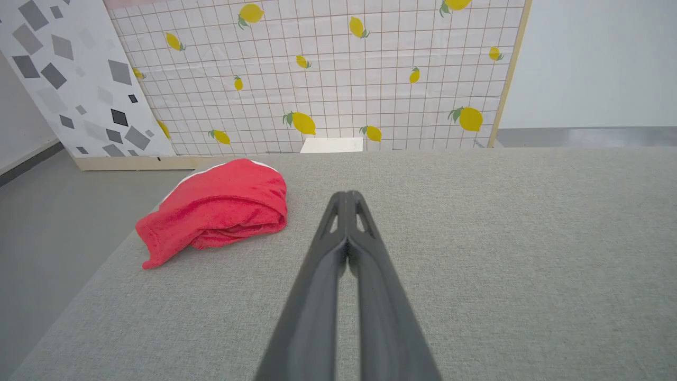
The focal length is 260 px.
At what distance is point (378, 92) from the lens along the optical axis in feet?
2.811

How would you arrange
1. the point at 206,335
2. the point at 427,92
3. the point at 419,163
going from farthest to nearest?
the point at 427,92 → the point at 419,163 → the point at 206,335

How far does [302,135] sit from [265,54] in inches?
11.58

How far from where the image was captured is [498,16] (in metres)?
0.703

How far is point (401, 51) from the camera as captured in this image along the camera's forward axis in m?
0.778

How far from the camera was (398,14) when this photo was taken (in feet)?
2.369

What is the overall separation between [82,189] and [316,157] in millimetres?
1283

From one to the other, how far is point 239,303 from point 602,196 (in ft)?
1.413

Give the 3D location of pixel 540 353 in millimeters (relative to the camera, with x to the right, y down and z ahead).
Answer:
(150, 128, 181)

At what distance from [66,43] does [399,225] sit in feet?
4.113

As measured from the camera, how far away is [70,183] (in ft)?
3.749

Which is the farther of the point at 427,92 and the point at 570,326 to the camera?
the point at 427,92

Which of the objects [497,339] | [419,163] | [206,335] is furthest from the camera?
[419,163]

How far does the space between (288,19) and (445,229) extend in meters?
0.753

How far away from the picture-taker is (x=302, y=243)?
0.283m

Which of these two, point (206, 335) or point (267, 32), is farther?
point (267, 32)

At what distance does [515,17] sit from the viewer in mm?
700

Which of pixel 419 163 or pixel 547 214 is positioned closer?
pixel 547 214

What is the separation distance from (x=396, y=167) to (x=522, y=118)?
0.954 meters

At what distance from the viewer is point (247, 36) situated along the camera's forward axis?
2.585ft

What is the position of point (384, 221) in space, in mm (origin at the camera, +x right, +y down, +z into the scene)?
(54, 48, 296)

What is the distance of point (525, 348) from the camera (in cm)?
18.4

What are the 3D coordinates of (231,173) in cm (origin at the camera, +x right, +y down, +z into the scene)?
(-12.9, -0.8, 31.5)
